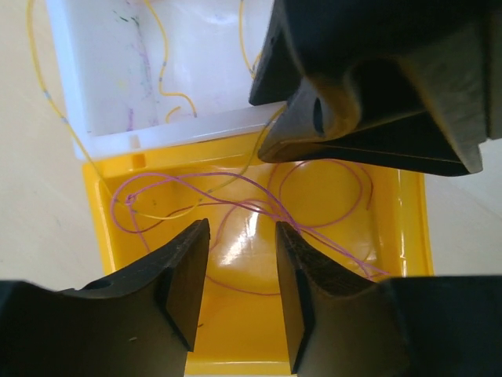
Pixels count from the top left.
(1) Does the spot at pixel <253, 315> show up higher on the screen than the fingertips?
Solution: no
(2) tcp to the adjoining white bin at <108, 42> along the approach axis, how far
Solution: about 4.1 in
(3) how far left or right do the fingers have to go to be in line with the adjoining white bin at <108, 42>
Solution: left: 3.2 in
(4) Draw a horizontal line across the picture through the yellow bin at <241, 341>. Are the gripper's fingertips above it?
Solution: yes
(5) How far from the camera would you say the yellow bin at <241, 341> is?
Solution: about 6.7 in
